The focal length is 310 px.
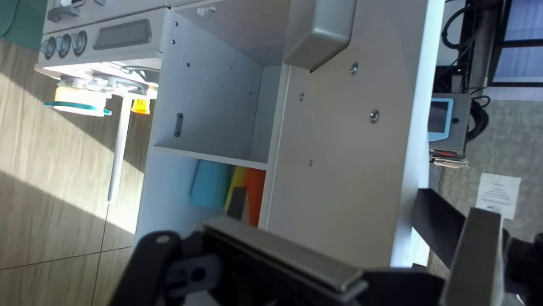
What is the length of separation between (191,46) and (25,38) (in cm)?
219.6

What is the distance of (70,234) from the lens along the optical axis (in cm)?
256.1

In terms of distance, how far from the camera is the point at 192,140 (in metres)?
0.59

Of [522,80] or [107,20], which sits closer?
[107,20]

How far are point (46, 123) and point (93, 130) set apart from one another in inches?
13.24

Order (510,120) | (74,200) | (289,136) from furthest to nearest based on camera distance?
(74,200) → (510,120) → (289,136)

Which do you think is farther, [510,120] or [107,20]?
[510,120]

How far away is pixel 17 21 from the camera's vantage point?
79.32 inches

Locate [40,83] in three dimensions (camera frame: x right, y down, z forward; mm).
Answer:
(-1711, -523, 2293)

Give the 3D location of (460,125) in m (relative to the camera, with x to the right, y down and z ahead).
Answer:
(0.974, -0.155, 1.618)

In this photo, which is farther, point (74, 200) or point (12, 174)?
point (74, 200)

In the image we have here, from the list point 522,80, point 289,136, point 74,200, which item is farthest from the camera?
point 74,200

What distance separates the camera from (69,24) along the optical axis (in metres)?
0.71

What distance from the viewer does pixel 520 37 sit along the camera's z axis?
1.94m

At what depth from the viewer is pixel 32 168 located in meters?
2.31

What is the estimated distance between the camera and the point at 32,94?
89.04 inches

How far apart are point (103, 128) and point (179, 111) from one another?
8.235 feet

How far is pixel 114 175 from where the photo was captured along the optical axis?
1013 millimetres

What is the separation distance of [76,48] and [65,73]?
4.51 inches

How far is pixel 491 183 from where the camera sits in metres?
2.23

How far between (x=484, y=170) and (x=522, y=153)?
25.2cm

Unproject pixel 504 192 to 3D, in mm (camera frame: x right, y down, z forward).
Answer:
(1634, 266, 2197)

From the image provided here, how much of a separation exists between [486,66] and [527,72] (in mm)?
320
